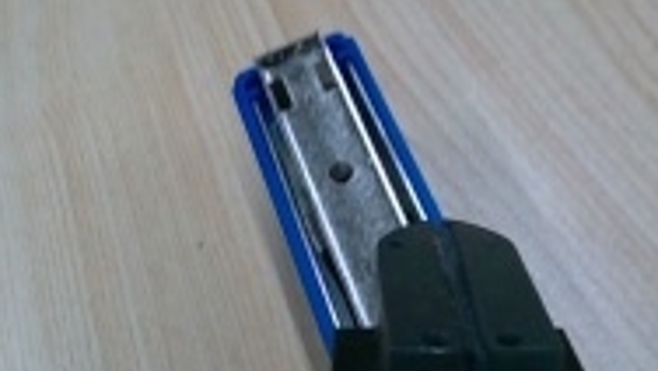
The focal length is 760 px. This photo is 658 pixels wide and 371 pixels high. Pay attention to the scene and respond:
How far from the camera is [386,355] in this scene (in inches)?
3.15

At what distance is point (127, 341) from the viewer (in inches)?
6.44

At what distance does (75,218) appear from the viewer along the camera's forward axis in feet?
0.609

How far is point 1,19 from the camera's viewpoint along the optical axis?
0.769 ft

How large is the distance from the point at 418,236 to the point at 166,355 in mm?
75

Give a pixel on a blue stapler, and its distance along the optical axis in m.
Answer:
(334, 180), 0.127 m

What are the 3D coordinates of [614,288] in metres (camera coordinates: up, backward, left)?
(-0.020, -0.143, -0.055)

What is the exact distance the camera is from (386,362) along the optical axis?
8.0 cm

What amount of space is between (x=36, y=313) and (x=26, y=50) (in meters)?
0.086

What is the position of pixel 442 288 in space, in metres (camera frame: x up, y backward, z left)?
(-0.012, -0.091, -0.014)

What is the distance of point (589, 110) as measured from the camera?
0.546 ft

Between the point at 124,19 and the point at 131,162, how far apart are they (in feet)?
0.170

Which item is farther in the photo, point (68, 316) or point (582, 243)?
point (68, 316)

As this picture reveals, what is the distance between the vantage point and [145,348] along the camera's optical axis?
6.36 inches

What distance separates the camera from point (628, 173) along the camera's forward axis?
0.512 feet

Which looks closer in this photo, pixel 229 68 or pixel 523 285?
pixel 523 285

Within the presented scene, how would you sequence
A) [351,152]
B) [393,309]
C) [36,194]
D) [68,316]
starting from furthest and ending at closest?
[36,194] → [68,316] → [351,152] → [393,309]

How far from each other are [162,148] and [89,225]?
0.084ft
